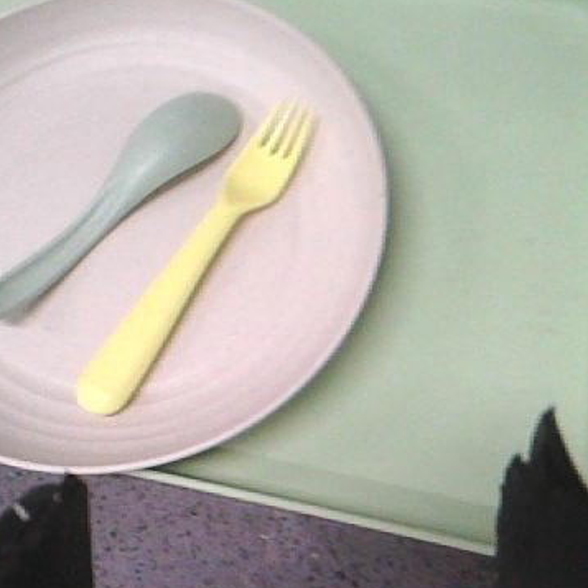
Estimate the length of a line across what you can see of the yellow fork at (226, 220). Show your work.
True size ≈ 16.2 cm
Edges: (91, 409), (307, 108)
Size in the image = √((307 - 91)² + (409 - 108)²) = 370 px
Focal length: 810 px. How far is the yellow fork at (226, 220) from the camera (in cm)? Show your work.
Depth = focal length · true size / size in the image = 810 · 16.2 / 370 = 35.5 cm
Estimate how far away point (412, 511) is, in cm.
30.3
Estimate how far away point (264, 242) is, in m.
0.347
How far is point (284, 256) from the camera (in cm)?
34.4
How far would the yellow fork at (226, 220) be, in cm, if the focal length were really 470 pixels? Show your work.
Depth = focal length · true size / size in the image = 470 · 16.2 / 370 = 20.6 cm
